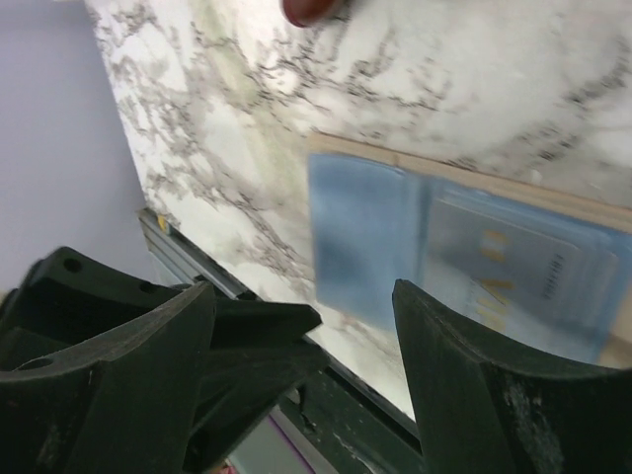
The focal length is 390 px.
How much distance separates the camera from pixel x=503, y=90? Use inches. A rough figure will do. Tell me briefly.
Roughly 5 in.

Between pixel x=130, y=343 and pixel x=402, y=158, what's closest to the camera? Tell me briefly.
I'd say pixel x=130, y=343.

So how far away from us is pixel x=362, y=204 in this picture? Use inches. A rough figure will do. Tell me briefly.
It's roughly 7 in from the lens.

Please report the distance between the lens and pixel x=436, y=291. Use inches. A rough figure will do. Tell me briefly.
7 in from the camera.

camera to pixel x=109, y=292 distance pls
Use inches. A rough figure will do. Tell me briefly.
Roughly 7 in.

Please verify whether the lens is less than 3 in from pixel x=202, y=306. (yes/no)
no

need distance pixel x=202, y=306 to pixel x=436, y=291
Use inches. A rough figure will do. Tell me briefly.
Around 4 in.

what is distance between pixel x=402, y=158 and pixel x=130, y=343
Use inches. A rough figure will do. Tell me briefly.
Estimated: 5 in.

